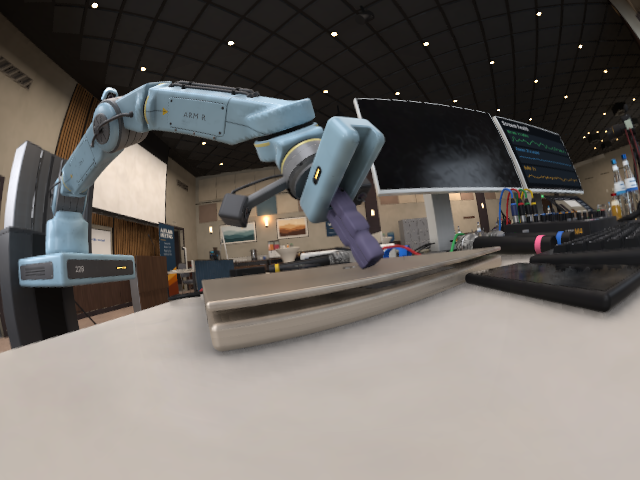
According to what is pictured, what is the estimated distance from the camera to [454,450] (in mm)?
30

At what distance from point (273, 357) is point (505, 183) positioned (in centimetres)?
77.0

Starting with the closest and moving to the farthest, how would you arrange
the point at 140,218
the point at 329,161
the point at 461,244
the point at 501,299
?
the point at 501,299 → the point at 329,161 → the point at 461,244 → the point at 140,218

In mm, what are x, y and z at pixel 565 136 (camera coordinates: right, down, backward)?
(10406, -4387, -5903)

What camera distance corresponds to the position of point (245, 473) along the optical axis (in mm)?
31

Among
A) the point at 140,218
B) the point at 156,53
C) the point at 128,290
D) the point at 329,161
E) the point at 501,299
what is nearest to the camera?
the point at 501,299

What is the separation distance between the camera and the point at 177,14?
6.696 ft

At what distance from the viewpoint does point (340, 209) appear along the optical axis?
0.212 m

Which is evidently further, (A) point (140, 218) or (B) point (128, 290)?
(A) point (140, 218)

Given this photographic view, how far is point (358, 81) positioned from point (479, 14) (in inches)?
117.84

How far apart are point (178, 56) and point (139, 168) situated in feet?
9.707

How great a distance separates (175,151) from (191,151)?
0.537m

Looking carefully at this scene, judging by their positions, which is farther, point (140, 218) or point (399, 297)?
point (140, 218)

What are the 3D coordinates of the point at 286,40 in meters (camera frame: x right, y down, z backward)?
(-0.576, -3.429, -3.199)

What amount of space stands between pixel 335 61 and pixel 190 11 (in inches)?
110.94

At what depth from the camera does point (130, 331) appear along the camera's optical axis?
0.127 meters

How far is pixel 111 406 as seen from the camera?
0.141 feet

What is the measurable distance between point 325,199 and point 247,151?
818.9cm

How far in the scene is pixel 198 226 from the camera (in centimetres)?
884.7

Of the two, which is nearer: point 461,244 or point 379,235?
point 461,244

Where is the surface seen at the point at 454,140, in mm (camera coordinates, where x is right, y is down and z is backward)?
(386, -285, -589)

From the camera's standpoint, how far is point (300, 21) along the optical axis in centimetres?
276.9

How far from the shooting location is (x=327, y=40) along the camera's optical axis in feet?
10.715
